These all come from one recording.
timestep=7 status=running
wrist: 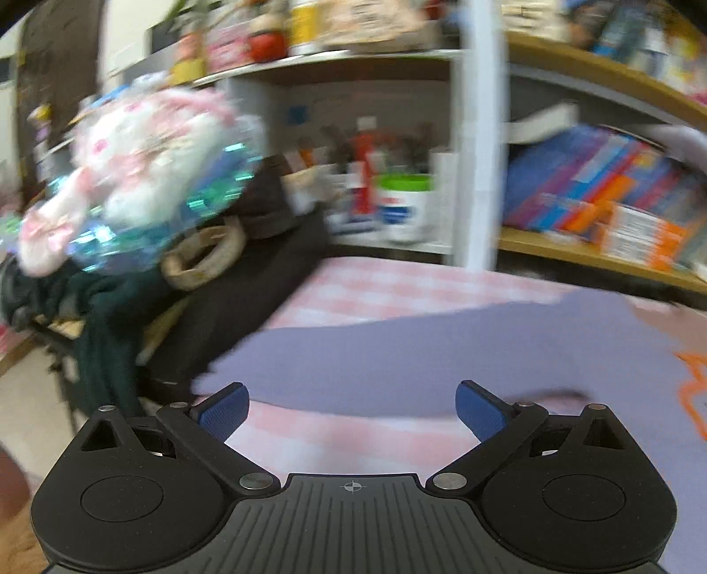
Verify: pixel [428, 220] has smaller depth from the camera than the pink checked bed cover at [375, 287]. no
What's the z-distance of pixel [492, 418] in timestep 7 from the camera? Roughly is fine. 101 millimetres
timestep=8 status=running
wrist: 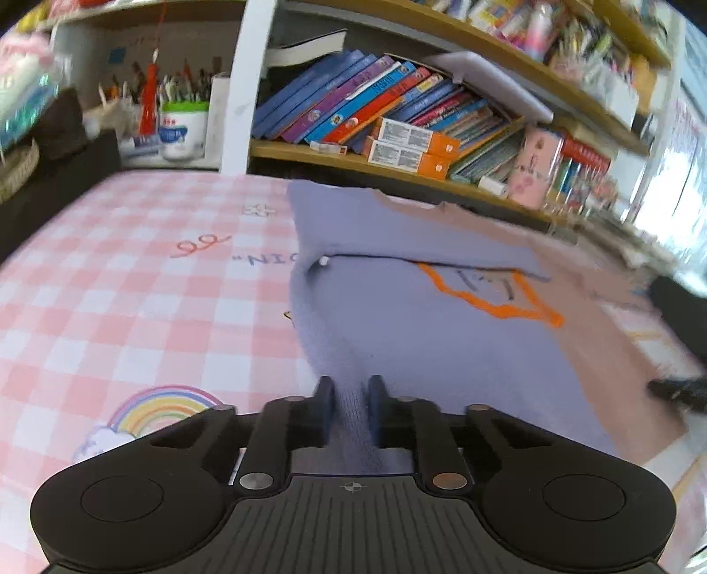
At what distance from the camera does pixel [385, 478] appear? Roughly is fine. 61 millimetres
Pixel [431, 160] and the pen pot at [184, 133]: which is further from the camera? pixel [431, 160]
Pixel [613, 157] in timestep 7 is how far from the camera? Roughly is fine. 355 millimetres
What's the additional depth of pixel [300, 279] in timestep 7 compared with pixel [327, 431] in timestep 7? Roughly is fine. 181 millimetres
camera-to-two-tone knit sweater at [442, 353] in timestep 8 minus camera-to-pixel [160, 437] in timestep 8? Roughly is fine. 128 millimetres
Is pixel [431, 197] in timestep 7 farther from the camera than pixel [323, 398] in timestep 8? yes
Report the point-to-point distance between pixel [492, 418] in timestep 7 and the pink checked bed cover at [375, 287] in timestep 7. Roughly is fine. 278 millimetres
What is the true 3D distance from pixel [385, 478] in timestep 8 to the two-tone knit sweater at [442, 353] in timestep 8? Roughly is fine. 145 millimetres
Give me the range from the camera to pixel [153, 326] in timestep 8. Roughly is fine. 176 millimetres
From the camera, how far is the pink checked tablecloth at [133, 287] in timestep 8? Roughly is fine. 199 millimetres
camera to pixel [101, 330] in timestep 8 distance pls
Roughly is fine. 160 millimetres
